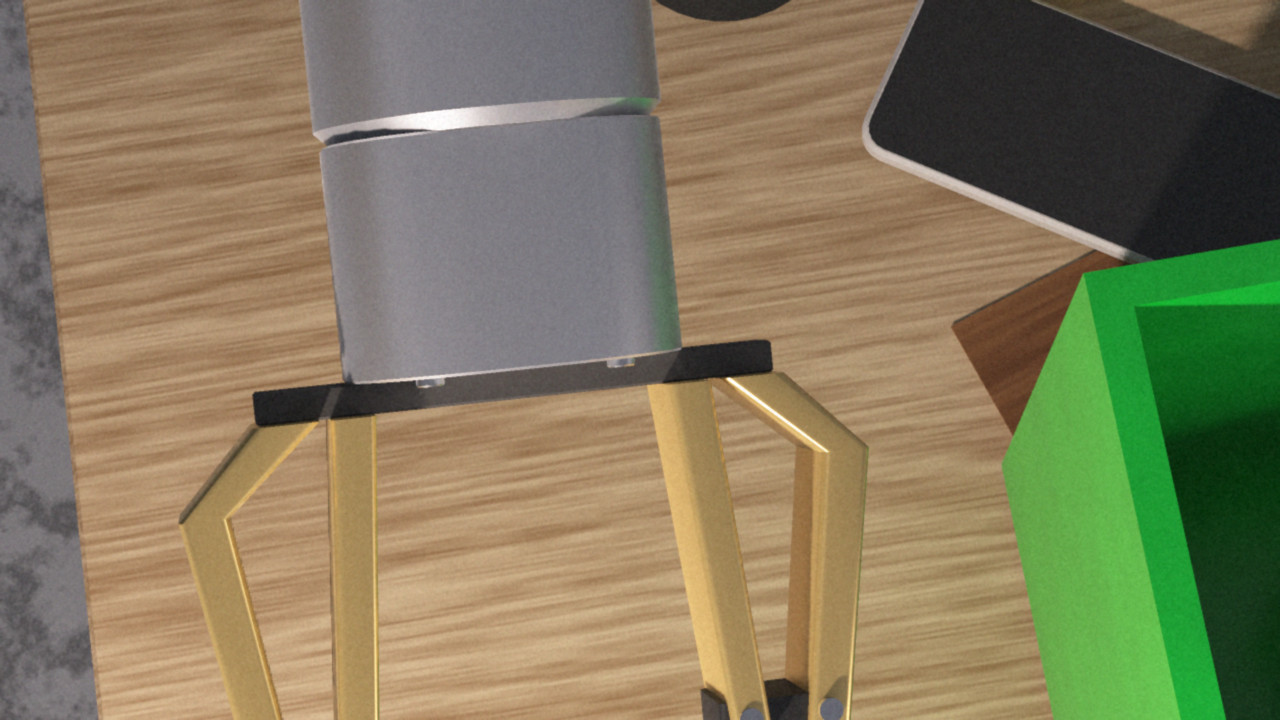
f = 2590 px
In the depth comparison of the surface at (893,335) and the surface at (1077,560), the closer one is the surface at (1077,560).
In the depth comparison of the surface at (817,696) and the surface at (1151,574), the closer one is the surface at (817,696).
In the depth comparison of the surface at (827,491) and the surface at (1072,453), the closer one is the surface at (827,491).
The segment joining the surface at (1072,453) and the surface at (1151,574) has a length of 8.6 cm.
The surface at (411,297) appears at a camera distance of 44.9 cm.
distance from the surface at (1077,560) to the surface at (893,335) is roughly 15.8 cm
